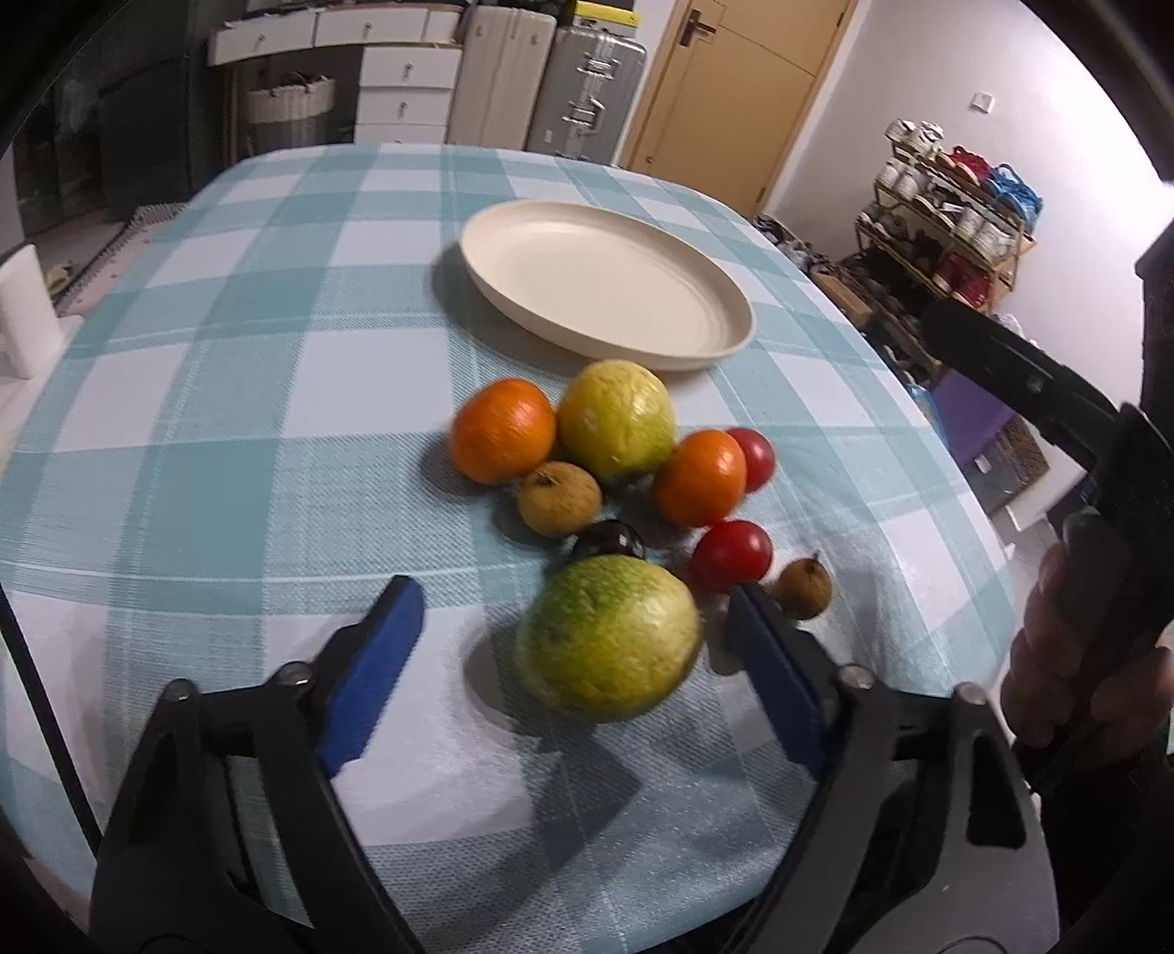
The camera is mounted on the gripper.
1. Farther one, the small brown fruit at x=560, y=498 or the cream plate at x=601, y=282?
the cream plate
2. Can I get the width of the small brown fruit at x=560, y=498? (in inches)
1.3 in
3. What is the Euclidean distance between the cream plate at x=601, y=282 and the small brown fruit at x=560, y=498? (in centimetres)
22.9 cm
